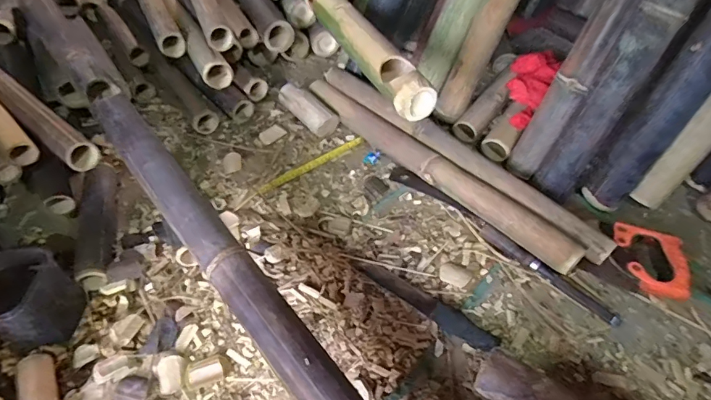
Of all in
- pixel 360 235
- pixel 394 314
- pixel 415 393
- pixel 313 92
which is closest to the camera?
pixel 415 393

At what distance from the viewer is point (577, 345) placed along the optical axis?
0.653m

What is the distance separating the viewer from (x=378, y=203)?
0.848 metres

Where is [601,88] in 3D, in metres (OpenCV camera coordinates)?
(0.383, -0.173, 0.702)

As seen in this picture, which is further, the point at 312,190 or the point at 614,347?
the point at 312,190

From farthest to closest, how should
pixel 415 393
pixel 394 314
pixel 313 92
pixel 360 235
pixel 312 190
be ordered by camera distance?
pixel 313 92 > pixel 312 190 > pixel 360 235 > pixel 394 314 > pixel 415 393

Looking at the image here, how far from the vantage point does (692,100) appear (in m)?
0.686

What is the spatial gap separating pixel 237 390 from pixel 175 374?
0.097 meters

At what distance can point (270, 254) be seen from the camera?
77.7cm

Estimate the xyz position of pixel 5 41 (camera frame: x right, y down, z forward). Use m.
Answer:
(-0.730, -0.332, 0.942)

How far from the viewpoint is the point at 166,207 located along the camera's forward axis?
2.185 feet

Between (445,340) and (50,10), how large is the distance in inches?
38.86

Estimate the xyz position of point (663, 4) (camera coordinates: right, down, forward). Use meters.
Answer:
(0.428, -0.273, 0.628)

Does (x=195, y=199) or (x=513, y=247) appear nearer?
(x=195, y=199)

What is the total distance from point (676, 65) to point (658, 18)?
0.077 meters

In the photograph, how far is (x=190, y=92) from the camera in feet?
3.274

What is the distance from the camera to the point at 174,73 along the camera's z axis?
1027mm

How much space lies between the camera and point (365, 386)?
2.074 ft

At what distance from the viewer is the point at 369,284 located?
0.734 m

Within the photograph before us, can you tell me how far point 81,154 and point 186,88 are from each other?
0.323 metres

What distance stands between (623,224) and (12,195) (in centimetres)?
114.4

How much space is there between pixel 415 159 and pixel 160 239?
0.485m
